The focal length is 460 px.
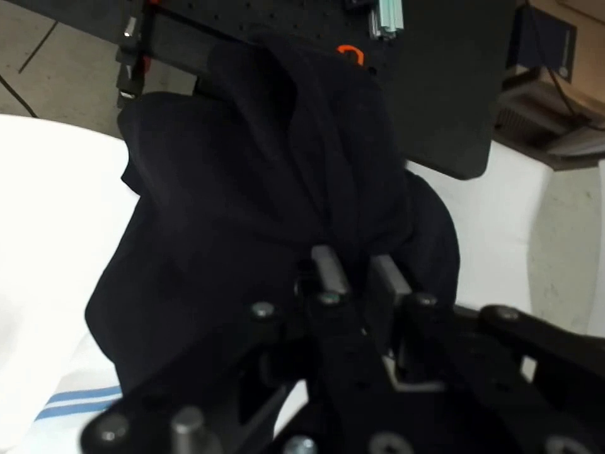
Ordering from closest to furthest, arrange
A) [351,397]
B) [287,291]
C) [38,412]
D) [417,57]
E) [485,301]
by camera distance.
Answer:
[351,397], [287,291], [38,412], [417,57], [485,301]

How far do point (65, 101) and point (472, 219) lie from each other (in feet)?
3.82

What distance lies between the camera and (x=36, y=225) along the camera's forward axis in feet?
1.53

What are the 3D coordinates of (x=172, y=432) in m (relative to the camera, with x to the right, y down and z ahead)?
(-0.023, 0.037, 0.081)

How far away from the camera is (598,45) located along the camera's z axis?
1.30m

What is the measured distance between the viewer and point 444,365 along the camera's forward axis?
10.5cm

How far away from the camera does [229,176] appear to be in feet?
0.56

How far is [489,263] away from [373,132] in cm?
111.0

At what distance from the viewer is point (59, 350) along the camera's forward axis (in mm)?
465

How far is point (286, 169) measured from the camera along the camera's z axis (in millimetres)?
167

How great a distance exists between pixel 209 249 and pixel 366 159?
6.5cm

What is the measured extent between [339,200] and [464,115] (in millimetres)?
449

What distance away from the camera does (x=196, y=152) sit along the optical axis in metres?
0.17

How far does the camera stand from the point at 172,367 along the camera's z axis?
0.10m

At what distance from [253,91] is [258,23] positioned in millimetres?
362

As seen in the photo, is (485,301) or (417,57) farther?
(485,301)

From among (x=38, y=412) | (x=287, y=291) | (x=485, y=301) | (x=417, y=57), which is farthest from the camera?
(x=485, y=301)

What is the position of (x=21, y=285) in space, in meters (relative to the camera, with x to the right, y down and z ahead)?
(-0.292, 0.061, 0.459)

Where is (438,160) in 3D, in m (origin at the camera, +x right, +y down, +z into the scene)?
(0.153, -0.075, 0.536)

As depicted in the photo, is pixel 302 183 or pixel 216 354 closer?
pixel 216 354

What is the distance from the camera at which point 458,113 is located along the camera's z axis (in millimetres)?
554

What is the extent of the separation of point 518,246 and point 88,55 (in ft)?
4.31
